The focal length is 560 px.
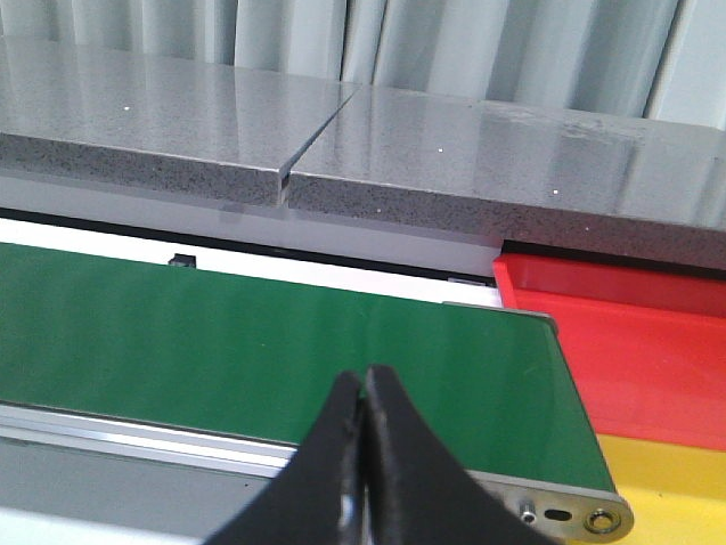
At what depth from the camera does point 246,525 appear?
65 millimetres

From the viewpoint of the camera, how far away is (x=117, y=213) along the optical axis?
1.923ft

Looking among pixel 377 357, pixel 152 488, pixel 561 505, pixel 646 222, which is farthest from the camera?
pixel 646 222

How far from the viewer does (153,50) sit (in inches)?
46.04

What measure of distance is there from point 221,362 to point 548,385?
0.602 ft

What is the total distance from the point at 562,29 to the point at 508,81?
0.137 metres

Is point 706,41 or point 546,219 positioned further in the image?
point 706,41

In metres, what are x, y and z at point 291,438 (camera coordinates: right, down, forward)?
(-0.034, 0.077, 0.264)

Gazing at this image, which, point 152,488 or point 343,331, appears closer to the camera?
point 152,488

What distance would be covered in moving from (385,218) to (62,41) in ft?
3.357

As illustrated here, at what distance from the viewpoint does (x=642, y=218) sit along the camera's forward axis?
20.42 inches

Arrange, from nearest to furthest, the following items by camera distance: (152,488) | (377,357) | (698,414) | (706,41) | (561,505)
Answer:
(561,505)
(152,488)
(377,357)
(698,414)
(706,41)

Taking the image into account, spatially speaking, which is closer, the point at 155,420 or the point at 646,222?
the point at 155,420

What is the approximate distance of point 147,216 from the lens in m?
0.583

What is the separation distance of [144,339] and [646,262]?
460 mm

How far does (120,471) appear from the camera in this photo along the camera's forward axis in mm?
277

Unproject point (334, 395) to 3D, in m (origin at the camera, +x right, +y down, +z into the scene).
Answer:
(-0.005, 0.022, 0.100)

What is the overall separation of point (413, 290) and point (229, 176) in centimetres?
21.0

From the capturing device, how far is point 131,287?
0.365 m

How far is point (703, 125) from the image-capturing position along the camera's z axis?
42.91 inches

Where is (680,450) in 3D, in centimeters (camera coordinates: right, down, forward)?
(19.1, 10.7, 34.5)

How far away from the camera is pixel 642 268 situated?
1.805 feet

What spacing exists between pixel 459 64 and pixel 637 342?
0.803 m
